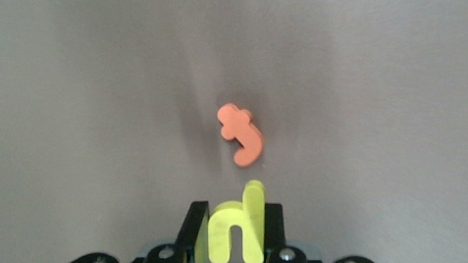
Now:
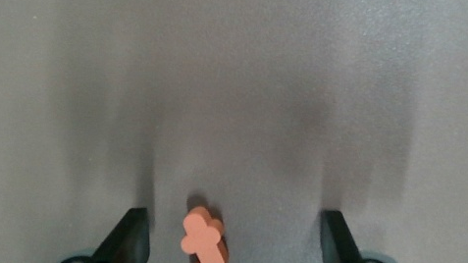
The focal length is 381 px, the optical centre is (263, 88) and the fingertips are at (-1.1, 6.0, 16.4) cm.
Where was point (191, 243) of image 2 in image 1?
[229, 130]
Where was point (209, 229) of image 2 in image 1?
[240, 116]
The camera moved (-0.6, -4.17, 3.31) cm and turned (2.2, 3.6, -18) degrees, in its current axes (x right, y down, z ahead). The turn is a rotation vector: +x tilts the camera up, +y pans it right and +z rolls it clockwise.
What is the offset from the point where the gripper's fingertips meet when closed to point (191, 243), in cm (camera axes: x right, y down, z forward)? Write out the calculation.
Same point in image 1: (229, 130)
Lens distortion: small
Without the rotation = (229, 130) rotated by (-2.2, -3.6, 18) degrees = (191, 129)
Parallax in y = 129 - 243 = -114 px
Pixels from centre = 129 - 88 = 41 px
Depth = (focal length * move down - pixels from centre * move ahead) / parallax = (381 * (-4.17) - 41 * 3.31) / (-114) = (-1588.77 - 135.71) / (-114) = -1724.48 / (-114) = 15.1 cm
Right of the camera = (x - centre x) * depth / focal length = (191 - 263) * 15.1 / 381 = -2.9 cm
Down from the camera = (y - centre y) * depth / focal length = (243 - 88) * 15.1 / 381 = 6.1 cm
From the fingertips = (right, down, depth) - fingertips = (-2.9, 6.1, 15.1) - (-1.1, 6.0, 16.4) = (-1.8, 0.1, -1.3) cm
If I closed now, would that point be between the fingertips? yes
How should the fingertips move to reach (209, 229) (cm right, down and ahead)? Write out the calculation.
Same point in image 1: (240, 116)
Lens distortion: small
Without the rotation = (240, 116) rotated by (-2.2, -3.6, 18) degrees = (206, 118)
Parallax in y = 118 - 229 = -111 px
Pixels from centre = 118 - 88 = 30 px
Depth = (focal length * move down - pixels from centre * move ahead) / parallax = (381 * (-4.17) - 30 * 3.31) / (-111) = (-1588.77 - 99.3) / (-111) = -1688.07 / (-111) = 15.2 cm
Right of the camera = (x - centre x) * depth / focal length = (209 - 263) * 15.2 / 381 = -2.2 cm
Down from the camera = (y - centre y) * depth / focal length = (229 - 88) * 15.2 / 381 = 5.6 cm
From the fingertips = (right, down, depth) - fingertips = (-2.2, 5.6, 15.2) - (-1.1, 6.0, 16.4) = (-1.1, -0.4, -1.2) cm
If I closed now, would that point be between the fingertips? yes
